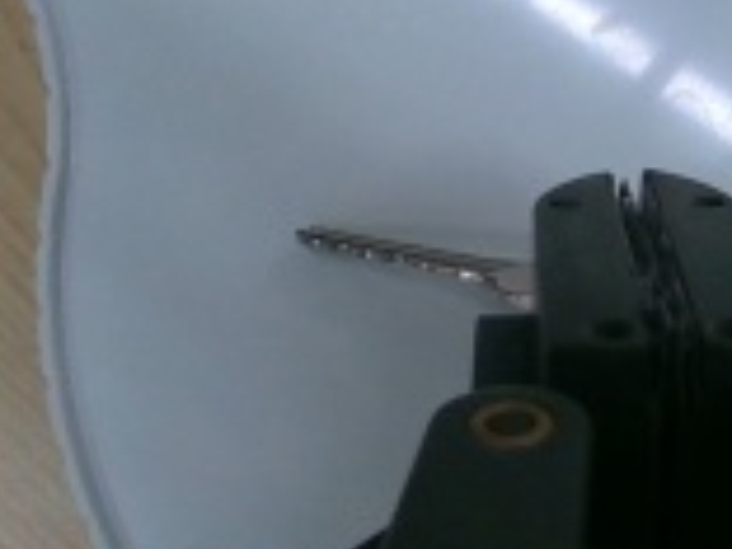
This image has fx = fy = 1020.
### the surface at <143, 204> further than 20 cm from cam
No

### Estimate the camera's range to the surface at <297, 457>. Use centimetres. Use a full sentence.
The camera sees the surface at <297, 457> at a depth of 14.7 cm.

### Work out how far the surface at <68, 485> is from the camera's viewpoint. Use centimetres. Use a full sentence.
The camera sees the surface at <68, 485> at a depth of 16.7 cm.

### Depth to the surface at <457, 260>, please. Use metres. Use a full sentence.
From the viewpoint of this photo, the surface at <457, 260> is 0.141 m away.

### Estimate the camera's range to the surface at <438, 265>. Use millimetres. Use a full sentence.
The surface at <438, 265> has a depth from the camera of 141 mm.

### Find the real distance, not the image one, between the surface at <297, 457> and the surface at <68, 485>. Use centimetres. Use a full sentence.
The 3D distance between the surface at <297, 457> and the surface at <68, 485> comes to 4.1 cm.

